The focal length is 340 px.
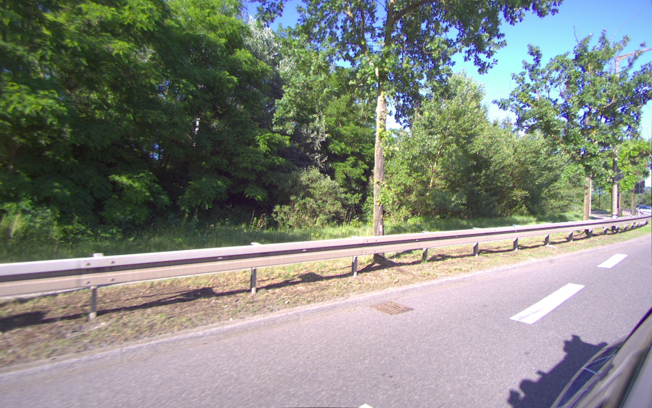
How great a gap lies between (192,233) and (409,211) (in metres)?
12.0

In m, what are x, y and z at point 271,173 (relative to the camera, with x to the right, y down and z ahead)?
(-2.06, -1.05, 13.81)

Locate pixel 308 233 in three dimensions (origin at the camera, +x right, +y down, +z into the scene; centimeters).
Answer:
(-43, 107, 1129)

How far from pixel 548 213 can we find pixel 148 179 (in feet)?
86.3

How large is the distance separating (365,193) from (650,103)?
12.7 m

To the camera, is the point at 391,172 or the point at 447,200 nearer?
the point at 447,200

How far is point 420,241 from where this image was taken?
6686mm

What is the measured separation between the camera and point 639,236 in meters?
13.5

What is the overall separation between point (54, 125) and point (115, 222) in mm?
4052

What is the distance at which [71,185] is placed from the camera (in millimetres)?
9778

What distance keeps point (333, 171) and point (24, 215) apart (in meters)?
12.9

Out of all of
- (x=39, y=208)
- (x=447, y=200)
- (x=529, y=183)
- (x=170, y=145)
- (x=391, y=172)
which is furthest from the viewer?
(x=529, y=183)

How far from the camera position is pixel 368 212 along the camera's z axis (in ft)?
61.7

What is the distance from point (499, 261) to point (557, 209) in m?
24.0

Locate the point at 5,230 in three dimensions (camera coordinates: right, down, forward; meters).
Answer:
(-7.20, 0.66, 7.68)

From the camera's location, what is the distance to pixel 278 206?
42.4 ft

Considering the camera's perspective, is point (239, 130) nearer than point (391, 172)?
Yes

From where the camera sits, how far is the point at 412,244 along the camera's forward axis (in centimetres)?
654

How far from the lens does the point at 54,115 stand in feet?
24.4

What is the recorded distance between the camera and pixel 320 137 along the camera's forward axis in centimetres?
1603

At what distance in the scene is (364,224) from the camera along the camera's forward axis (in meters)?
14.5

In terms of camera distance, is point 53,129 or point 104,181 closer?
point 53,129

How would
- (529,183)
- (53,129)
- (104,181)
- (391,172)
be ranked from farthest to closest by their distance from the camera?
1. (529,183)
2. (391,172)
3. (104,181)
4. (53,129)
